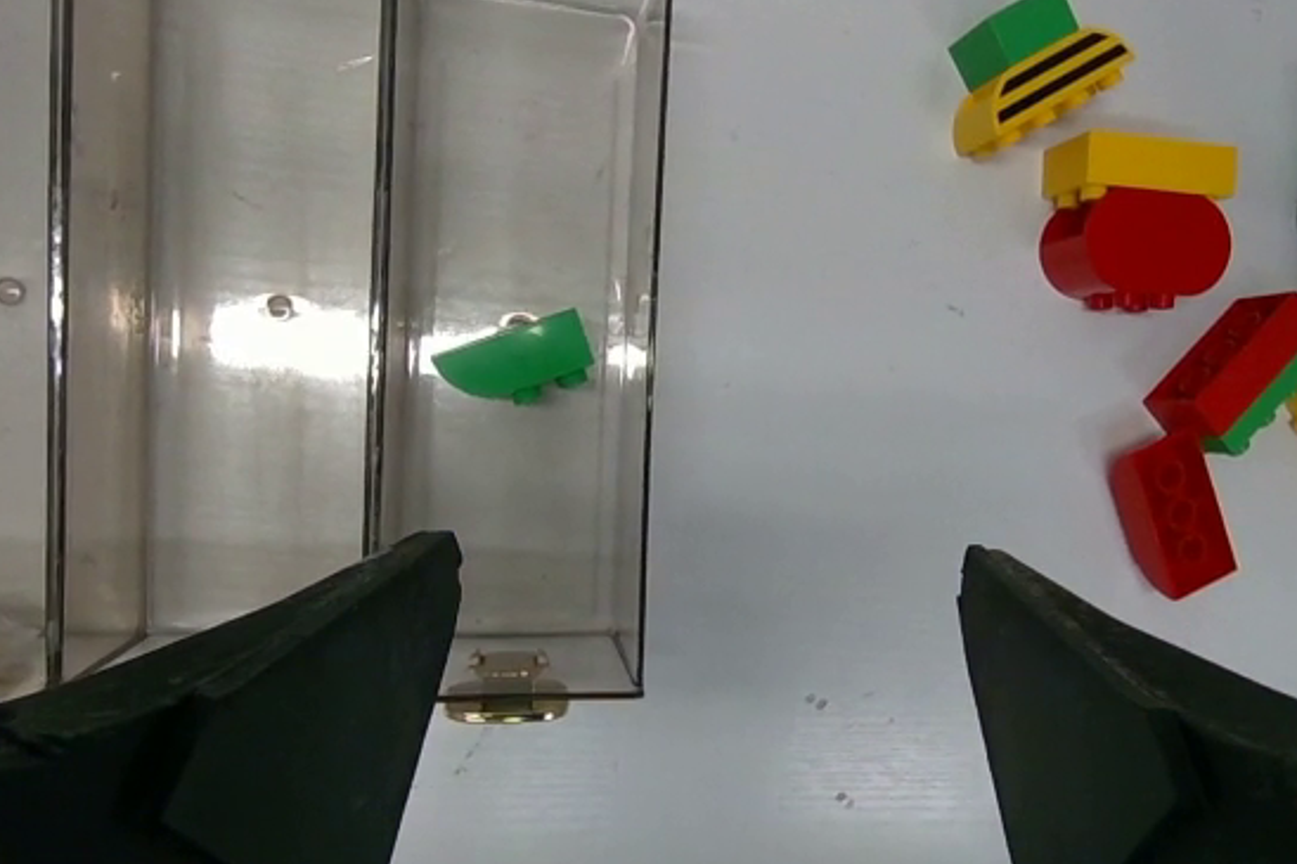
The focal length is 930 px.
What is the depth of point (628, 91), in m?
0.326
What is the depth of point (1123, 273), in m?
0.341
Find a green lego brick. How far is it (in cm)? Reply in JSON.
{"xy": [1021, 29], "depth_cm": 32.6}
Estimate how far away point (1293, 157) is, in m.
0.391
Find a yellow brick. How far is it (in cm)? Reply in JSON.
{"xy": [1101, 159], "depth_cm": 33.6}
